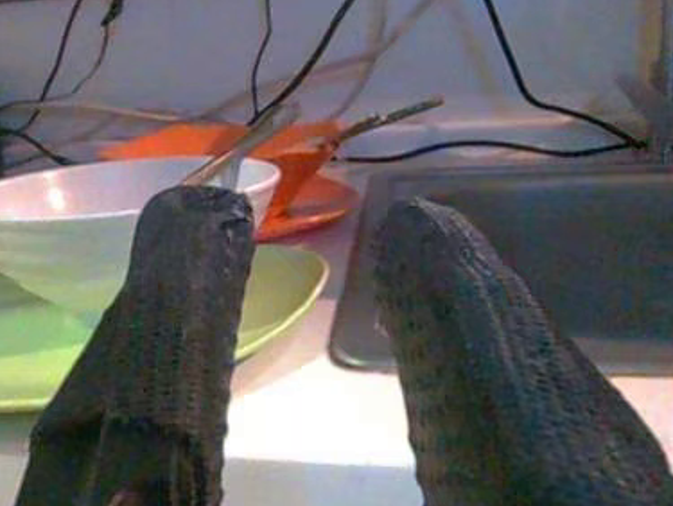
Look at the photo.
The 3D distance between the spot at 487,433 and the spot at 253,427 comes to 218 mm.
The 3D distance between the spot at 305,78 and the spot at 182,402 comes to 693 mm.
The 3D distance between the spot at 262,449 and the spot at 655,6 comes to 607 mm.
